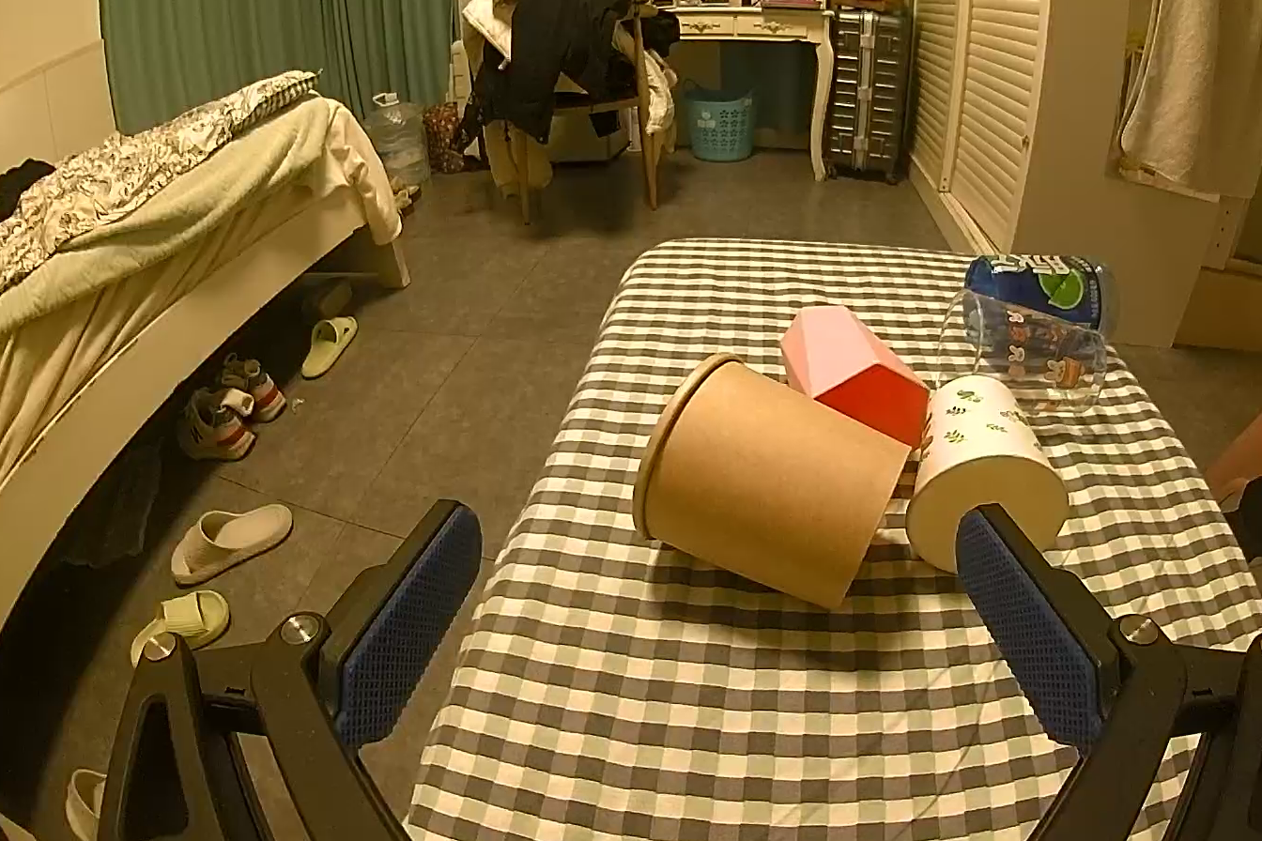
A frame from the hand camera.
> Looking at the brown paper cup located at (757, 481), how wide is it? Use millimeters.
Just about 86 millimeters.
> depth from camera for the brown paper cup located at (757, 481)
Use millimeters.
It's 200 millimeters away.
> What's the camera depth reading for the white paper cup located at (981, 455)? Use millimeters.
About 207 millimeters.
